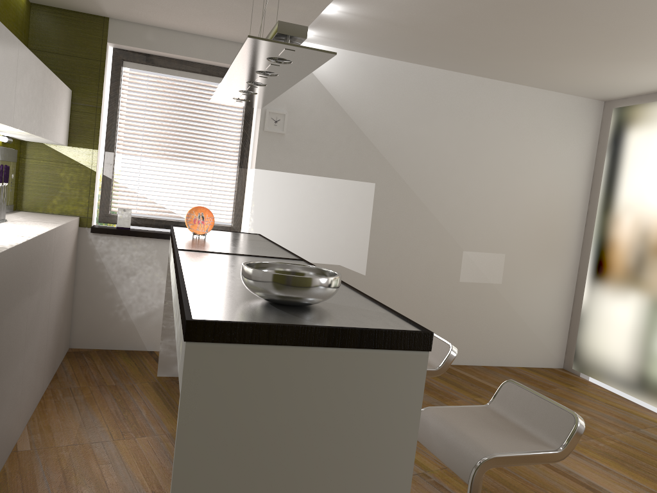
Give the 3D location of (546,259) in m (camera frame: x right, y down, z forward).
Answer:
(2.20, 0.13, 5.72)

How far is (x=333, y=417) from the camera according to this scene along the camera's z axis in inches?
59.3

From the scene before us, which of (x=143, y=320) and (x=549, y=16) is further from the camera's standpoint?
(x=143, y=320)

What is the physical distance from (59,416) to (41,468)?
2.11ft

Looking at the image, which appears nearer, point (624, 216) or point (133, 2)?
point (133, 2)

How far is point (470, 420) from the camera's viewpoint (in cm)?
203

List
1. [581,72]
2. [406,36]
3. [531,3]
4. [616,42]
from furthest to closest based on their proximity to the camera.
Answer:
[581,72], [406,36], [616,42], [531,3]

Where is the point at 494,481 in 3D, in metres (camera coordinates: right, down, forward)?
(0.93, 1.32, 3.19)

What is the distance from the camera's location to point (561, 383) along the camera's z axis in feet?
17.6

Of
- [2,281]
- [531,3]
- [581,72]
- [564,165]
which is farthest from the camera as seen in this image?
[564,165]

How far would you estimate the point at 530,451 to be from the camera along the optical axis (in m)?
1.82

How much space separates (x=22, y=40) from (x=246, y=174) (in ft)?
6.43

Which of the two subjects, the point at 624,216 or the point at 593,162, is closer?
the point at 624,216

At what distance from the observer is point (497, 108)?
5383mm

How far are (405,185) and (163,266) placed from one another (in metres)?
2.25

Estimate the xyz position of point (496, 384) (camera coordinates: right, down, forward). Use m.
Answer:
(1.49, 1.23, 5.06)

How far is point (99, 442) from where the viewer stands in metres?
3.10

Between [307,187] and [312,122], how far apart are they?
0.55 meters

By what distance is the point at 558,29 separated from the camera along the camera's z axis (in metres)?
3.77

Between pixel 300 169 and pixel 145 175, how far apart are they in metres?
1.33

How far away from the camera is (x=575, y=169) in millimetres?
5698

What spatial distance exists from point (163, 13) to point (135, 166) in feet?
4.28

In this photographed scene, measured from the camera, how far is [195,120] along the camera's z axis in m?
4.93
